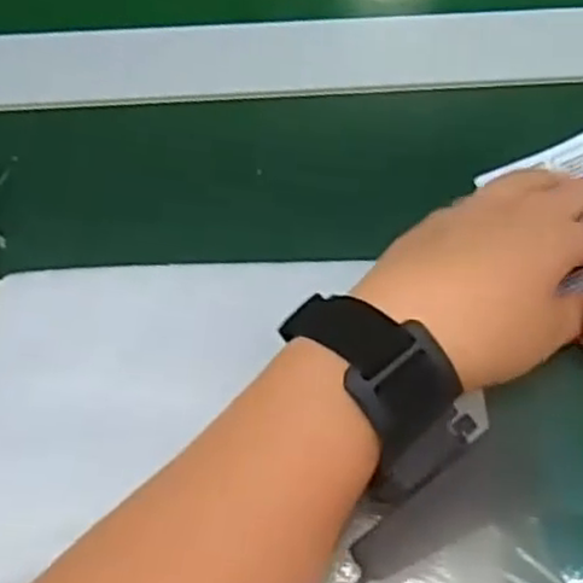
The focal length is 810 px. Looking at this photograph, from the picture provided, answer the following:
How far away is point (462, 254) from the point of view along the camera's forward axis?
1.030 feet

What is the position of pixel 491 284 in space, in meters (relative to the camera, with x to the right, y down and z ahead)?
(0.076, -0.003, 0.305)

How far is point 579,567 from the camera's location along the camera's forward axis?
31.9cm

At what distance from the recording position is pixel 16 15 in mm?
772

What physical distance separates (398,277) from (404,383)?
0.049 metres

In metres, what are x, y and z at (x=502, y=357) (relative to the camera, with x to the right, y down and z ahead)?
(0.078, 0.025, 0.299)

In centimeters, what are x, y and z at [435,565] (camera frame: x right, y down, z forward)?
(5.5, 10.2, 31.7)

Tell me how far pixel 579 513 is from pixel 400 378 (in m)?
0.113

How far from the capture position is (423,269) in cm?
30.5

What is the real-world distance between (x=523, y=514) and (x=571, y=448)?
34 millimetres

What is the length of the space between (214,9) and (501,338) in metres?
0.629

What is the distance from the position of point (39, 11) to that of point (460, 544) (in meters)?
0.659

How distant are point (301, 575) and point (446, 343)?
91mm

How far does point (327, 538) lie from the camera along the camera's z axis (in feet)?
0.956

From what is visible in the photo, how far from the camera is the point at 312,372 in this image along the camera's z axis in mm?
294

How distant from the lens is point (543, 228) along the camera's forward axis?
1.096 ft

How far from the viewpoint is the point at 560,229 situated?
13.29 inches

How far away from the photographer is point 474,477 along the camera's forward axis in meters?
0.329
